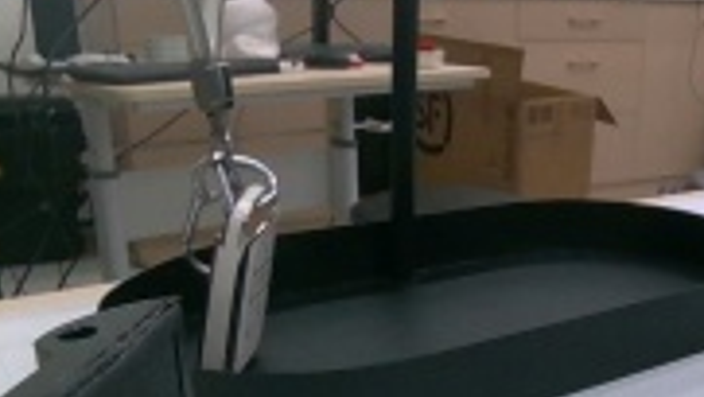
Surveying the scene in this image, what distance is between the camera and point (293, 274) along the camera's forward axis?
409 mm

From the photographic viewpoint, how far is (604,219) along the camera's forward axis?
1.508 ft

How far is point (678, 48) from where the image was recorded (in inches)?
121.66

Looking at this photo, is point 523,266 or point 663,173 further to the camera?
point 663,173

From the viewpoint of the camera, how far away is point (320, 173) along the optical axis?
207.8cm

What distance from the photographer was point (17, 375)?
342 mm

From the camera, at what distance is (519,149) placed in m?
2.27

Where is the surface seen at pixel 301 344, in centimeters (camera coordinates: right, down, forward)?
(-2.0, 6.1, 35.6)

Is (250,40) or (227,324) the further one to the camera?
(250,40)

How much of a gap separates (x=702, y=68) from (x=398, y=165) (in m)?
3.09

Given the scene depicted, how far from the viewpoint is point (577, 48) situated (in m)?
2.91

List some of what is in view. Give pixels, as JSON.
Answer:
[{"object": "tray", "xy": [527, 332]}]

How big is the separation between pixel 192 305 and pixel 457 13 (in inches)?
95.90

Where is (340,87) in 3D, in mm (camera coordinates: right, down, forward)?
(-14, -204, 1643)

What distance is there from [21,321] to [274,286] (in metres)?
0.11

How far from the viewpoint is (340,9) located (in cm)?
228.7

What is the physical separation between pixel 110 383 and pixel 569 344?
0.23 m

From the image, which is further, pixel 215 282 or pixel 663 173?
pixel 663 173
